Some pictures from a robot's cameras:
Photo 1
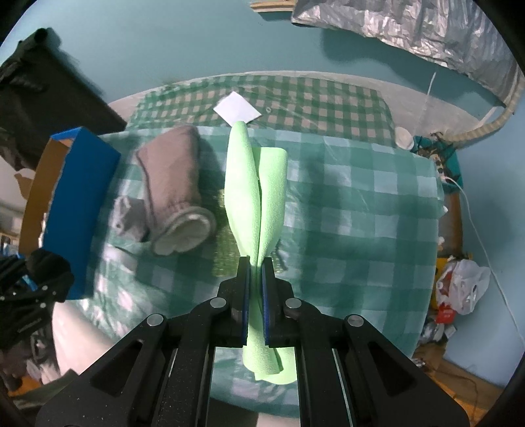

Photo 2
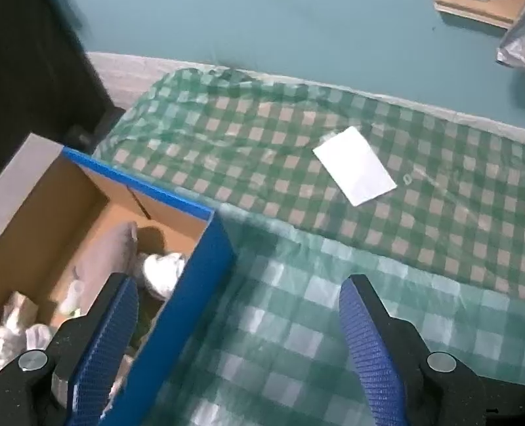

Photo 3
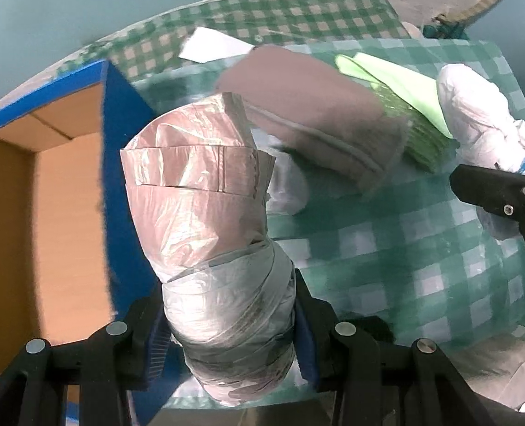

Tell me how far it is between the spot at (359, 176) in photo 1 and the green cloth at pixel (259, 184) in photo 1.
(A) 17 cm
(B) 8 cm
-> A
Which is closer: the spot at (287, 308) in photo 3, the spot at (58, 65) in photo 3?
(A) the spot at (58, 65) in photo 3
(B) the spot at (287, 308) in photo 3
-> B
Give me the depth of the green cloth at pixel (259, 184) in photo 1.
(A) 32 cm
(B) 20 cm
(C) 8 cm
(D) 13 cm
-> D
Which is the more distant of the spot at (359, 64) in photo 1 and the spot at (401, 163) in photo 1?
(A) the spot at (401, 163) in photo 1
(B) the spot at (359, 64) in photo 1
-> B
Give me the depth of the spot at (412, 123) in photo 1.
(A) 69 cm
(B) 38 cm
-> A
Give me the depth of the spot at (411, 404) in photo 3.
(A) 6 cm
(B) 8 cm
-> A
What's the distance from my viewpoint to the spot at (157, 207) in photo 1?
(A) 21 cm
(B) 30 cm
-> A
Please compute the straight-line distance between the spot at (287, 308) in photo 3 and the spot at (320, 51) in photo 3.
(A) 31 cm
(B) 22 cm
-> A
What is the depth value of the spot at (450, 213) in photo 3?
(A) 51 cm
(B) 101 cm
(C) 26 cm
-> C
